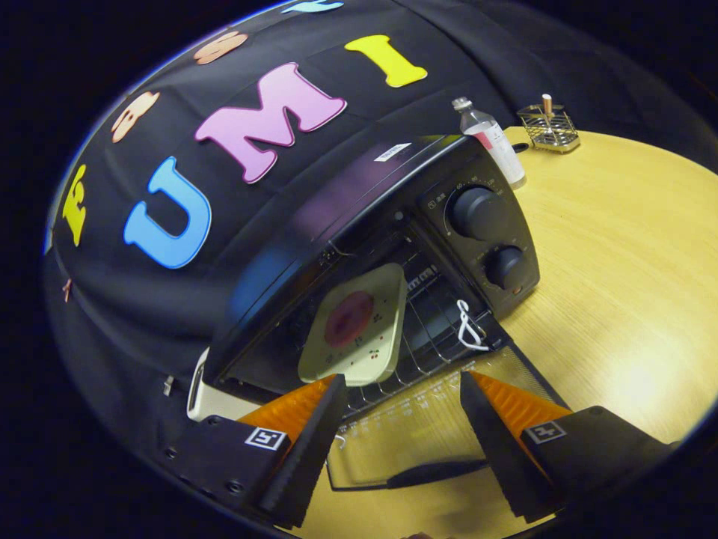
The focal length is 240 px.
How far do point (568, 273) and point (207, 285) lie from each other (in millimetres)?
840

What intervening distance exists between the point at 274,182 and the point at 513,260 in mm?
621

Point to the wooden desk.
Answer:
[631, 284]

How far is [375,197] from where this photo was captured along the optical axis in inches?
5.15

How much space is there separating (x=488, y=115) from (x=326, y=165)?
1.461 ft

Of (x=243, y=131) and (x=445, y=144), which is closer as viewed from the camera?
(x=445, y=144)

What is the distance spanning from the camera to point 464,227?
0.441ft

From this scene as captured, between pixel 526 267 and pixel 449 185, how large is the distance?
0.101 m

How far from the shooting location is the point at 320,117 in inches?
21.33

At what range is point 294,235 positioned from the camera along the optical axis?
0.208 m

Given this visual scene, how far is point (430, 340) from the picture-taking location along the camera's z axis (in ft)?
0.686

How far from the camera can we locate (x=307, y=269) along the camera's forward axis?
0.141 meters

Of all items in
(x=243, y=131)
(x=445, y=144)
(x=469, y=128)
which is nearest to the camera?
(x=445, y=144)

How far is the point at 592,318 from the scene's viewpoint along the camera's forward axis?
14.2 centimetres

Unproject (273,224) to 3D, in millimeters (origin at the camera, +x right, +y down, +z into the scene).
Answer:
(-242, -142, 647)

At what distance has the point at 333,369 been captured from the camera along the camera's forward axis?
0.679ft

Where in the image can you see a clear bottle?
(493, 142)

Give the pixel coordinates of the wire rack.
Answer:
(429,329)

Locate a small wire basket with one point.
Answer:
[549,127]

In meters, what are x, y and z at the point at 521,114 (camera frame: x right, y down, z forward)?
(0.297, -0.365, 0.305)

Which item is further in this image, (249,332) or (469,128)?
(469,128)
